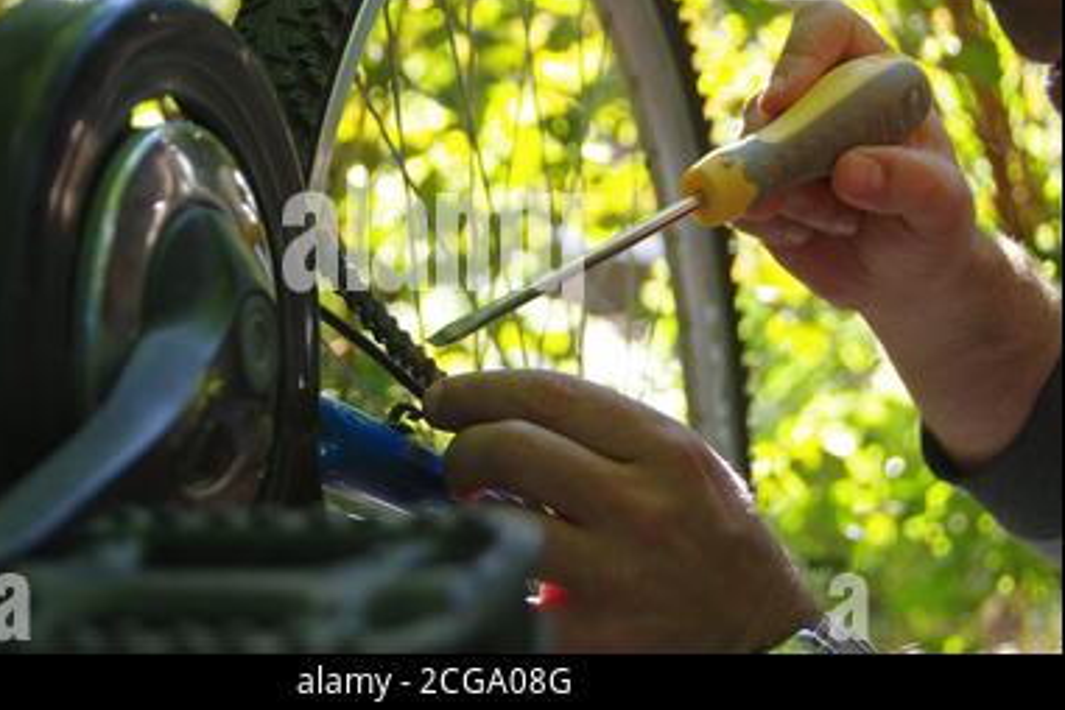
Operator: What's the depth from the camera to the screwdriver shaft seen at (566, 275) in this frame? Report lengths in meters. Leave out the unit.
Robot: 0.927
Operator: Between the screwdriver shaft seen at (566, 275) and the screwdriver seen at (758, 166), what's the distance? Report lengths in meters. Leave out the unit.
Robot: 0.080
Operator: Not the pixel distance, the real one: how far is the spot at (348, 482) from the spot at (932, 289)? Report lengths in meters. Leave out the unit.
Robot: 0.239
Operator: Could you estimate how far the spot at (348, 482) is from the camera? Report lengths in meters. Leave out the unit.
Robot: 0.885
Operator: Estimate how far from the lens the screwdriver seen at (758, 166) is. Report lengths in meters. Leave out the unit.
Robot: 0.878
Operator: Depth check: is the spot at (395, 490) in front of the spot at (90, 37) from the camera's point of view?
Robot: no
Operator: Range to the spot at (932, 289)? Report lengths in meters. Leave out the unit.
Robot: 1.012
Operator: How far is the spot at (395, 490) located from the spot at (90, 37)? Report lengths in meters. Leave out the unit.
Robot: 0.228
